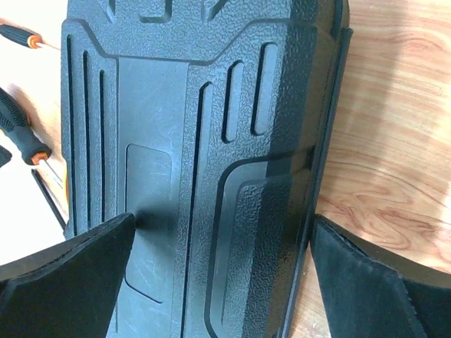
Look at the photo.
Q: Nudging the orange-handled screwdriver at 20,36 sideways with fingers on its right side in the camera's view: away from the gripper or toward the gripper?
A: away from the gripper
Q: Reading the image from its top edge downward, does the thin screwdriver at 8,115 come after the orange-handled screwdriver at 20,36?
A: yes
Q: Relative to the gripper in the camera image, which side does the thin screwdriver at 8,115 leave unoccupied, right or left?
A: right
